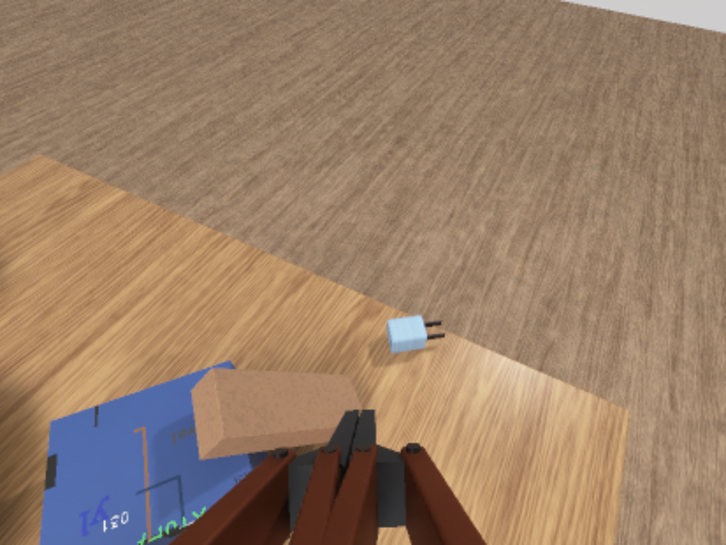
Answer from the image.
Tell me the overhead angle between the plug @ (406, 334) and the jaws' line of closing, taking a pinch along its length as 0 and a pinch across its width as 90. 9°.
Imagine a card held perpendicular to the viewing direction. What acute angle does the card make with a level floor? 39°.
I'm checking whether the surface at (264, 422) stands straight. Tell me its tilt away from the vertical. 43°.
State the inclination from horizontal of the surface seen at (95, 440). 0°.
